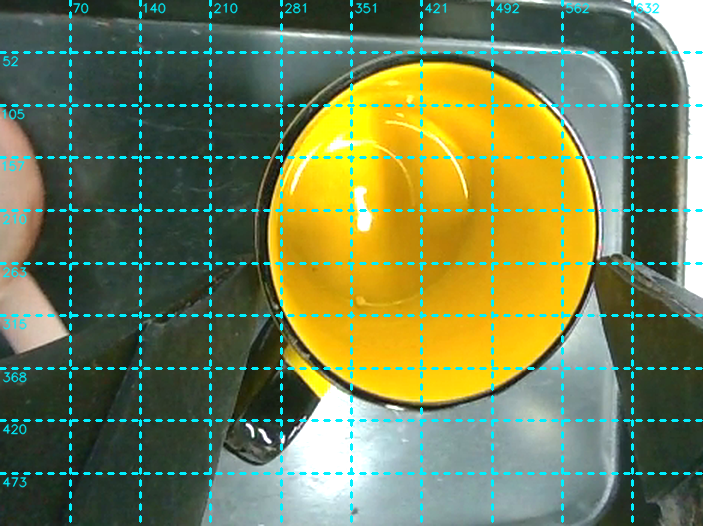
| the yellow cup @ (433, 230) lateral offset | 1 millimetre right |
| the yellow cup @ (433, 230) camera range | 191 millimetres |
